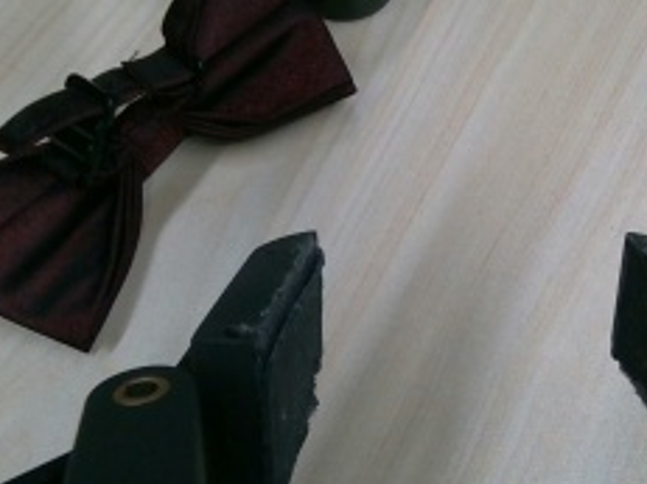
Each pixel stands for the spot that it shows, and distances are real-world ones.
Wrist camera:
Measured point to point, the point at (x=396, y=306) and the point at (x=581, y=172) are 71 mm apart.
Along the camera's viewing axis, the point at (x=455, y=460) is 161 mm out.
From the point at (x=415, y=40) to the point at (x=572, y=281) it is 92 mm.
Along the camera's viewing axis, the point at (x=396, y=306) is 173 mm out.
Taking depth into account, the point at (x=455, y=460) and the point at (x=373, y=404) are 27 mm apart.
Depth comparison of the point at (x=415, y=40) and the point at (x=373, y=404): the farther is the point at (x=415, y=40).
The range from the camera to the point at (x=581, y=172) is 178 mm.
